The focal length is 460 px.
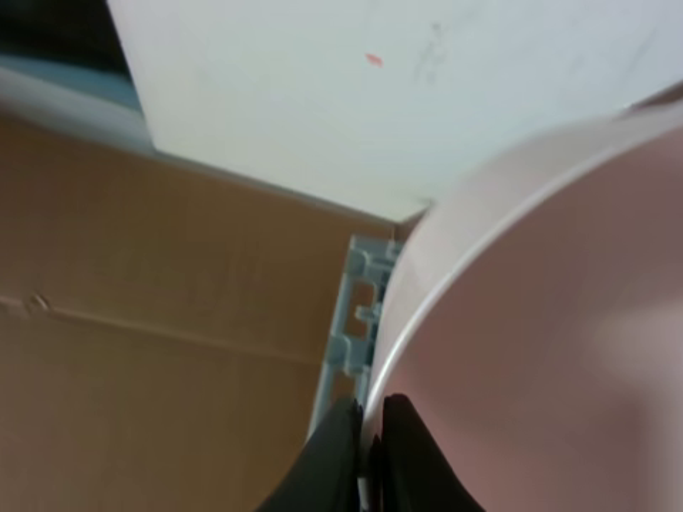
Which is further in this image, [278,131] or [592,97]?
[278,131]

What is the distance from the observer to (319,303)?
25.02 inches

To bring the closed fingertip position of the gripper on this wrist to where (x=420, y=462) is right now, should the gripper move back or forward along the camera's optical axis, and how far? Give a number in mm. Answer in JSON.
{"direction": "back", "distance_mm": 29}

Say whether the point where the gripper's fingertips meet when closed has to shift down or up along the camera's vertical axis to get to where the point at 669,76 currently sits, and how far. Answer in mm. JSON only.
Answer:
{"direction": "up", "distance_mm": 140}

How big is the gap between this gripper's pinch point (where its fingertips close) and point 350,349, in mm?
388

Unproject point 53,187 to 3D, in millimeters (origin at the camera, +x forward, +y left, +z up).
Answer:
(564, 342, 82)

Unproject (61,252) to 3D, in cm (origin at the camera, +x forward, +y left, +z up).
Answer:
(55.9, 32.9, 0.4)

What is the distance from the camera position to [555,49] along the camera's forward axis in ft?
0.86

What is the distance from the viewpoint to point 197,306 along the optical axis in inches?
23.35

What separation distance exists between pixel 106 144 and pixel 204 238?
0.540ft

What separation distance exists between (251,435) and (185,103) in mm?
405

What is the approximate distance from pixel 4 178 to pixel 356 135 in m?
0.42

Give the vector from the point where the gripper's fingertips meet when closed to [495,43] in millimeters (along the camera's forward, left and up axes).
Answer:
(177, -89, 162)

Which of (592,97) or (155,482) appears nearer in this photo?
(592,97)

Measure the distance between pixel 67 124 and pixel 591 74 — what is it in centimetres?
57.5

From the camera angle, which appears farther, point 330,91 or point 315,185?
point 315,185

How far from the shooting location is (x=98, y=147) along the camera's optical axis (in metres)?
0.58

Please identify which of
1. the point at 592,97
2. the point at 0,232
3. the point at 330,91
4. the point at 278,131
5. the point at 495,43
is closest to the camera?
the point at 495,43

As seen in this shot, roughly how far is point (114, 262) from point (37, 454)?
9.06 inches

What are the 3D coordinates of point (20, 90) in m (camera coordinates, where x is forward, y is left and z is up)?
(0.565, 0.381, 0.197)

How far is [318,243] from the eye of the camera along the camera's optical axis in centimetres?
64.3

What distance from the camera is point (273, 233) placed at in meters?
0.63

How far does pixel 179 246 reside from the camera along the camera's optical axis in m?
0.59

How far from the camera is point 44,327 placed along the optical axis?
546mm

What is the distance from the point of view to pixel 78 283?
560 mm

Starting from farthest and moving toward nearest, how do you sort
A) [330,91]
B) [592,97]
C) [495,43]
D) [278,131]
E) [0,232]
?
[0,232]
[278,131]
[330,91]
[592,97]
[495,43]

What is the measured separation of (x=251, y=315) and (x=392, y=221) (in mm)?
238
